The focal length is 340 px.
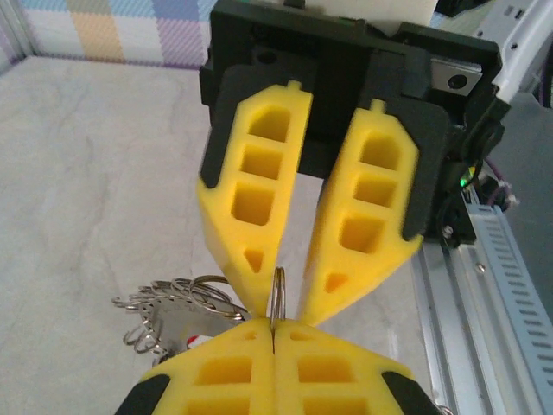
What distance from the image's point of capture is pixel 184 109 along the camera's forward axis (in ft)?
1.880

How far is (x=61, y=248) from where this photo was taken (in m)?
0.376

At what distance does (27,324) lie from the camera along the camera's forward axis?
0.317 meters

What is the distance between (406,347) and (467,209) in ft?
0.713

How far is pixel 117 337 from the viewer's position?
31.2 centimetres

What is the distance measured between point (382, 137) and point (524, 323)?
349mm

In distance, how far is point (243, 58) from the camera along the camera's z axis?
11.3 centimetres

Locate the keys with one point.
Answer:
(168,312)

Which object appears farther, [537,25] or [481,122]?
[481,122]

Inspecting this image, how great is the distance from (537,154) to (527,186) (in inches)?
3.45

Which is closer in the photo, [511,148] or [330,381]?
[330,381]

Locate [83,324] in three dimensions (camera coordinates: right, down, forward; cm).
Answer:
(-17.8, 11.0, 31.8)

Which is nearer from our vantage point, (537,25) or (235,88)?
(235,88)

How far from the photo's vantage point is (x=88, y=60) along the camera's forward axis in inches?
28.60

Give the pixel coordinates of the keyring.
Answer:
(278, 295)

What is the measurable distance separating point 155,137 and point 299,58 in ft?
1.500

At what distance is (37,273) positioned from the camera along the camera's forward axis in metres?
0.354

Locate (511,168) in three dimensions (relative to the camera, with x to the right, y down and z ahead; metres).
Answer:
(0.350, -0.059, 0.489)

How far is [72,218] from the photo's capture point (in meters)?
0.405
